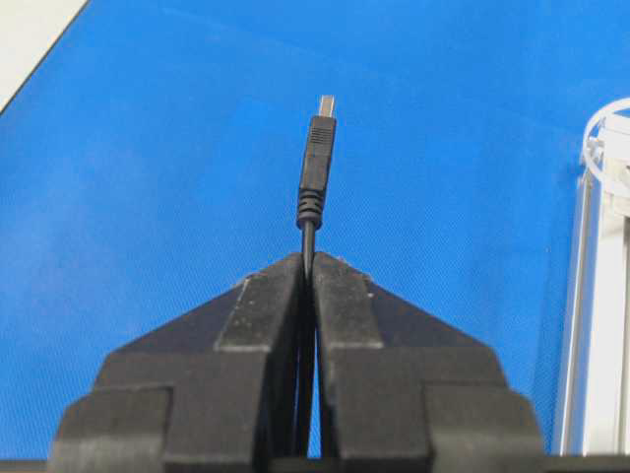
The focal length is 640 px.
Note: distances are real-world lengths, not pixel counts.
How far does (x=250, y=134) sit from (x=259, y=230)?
5.7 cm

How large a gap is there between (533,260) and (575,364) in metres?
0.055

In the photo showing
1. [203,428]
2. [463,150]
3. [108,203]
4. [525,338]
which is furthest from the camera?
[463,150]

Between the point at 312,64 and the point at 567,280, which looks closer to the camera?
the point at 567,280

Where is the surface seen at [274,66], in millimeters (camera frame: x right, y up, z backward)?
(-20, 97, -346)

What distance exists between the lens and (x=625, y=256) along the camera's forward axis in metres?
0.262

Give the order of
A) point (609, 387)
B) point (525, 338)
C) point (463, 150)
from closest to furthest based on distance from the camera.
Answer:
point (609, 387)
point (525, 338)
point (463, 150)

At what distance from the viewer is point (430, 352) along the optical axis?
0.093 metres

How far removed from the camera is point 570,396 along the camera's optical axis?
24.6cm

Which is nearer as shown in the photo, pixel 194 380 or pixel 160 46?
pixel 194 380

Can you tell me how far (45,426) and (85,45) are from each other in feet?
0.678

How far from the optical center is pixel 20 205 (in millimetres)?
290

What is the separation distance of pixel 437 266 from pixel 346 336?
19.3cm

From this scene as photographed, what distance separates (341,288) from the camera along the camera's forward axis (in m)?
0.125

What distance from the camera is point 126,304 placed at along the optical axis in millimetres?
268

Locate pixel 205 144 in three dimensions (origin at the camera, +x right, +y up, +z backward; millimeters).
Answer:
(-52, 50, -315)

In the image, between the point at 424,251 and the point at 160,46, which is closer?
the point at 424,251

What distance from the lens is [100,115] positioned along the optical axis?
1.051ft

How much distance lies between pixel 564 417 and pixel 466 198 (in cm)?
11.0

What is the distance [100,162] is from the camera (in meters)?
0.306

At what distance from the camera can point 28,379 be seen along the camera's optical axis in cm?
24.8

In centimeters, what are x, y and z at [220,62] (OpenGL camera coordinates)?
(-4.8, 9.9, -34.5)

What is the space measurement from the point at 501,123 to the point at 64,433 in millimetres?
299
